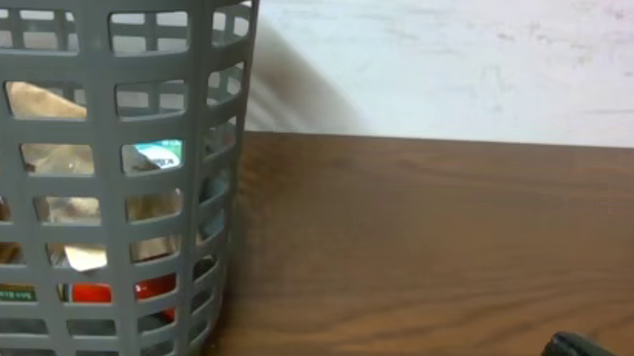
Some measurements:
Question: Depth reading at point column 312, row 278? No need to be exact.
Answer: 386 millimetres

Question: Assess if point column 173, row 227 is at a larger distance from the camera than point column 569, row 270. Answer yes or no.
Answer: no

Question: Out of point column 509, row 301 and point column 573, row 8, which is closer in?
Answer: point column 509, row 301

